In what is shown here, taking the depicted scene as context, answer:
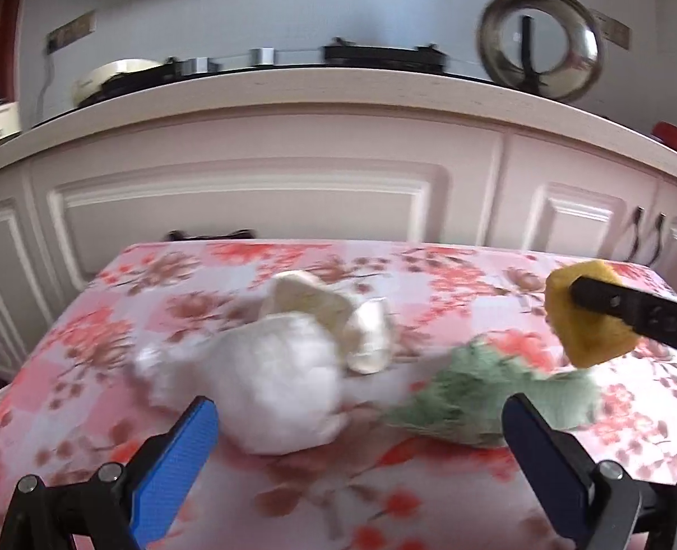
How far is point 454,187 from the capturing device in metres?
0.396

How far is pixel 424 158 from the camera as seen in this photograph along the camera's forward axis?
0.380 metres

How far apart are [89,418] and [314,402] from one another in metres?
0.170

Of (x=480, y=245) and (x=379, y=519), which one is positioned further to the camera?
(x=480, y=245)

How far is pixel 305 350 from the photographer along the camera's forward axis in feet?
0.517

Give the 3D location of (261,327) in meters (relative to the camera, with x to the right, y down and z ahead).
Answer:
(-0.038, 0.026, 0.166)

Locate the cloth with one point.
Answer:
(480, 399)

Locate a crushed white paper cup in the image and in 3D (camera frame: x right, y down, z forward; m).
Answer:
[340, 321], at (0.001, 0.029, 0.220)

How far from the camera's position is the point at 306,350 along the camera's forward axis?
15.8 centimetres

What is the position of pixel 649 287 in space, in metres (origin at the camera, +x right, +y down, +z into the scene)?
(0.443, 0.006, 0.345)

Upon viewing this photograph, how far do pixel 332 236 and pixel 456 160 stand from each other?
0.181m

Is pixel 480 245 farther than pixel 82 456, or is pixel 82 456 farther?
pixel 480 245

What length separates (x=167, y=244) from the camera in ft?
1.344

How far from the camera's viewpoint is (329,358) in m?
0.167

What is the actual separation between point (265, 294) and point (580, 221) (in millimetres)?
430

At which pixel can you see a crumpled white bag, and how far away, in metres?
(284, 388), 0.150 metres

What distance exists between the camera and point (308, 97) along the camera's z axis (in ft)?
1.076

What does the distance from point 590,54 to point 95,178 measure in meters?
0.927

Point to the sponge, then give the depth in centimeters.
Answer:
(587, 321), 16.4 centimeters

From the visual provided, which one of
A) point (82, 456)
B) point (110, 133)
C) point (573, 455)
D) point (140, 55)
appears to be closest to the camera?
point (573, 455)

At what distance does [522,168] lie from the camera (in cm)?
37.4
